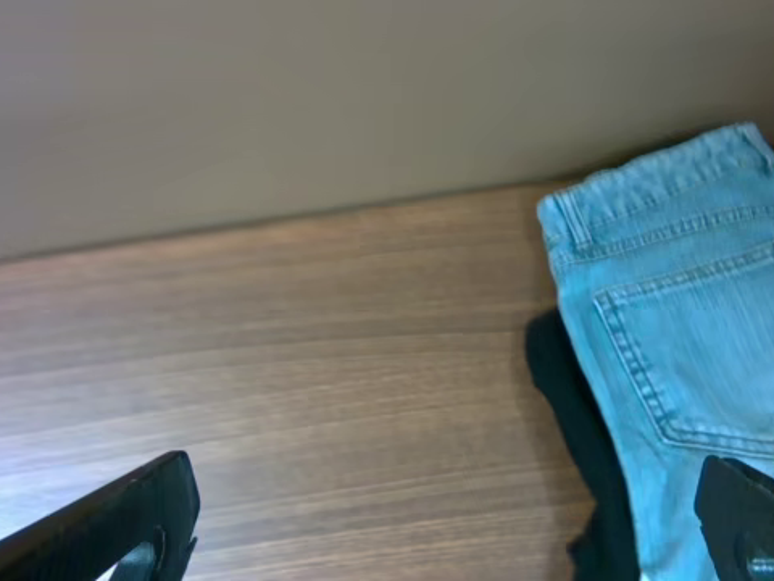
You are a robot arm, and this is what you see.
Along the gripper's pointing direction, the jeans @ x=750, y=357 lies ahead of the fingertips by 20.6 centimeters.
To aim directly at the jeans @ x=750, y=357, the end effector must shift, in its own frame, down.
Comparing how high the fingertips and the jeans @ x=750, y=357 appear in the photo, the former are lower.
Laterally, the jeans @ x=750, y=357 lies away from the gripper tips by 18.1 centimeters to the right.
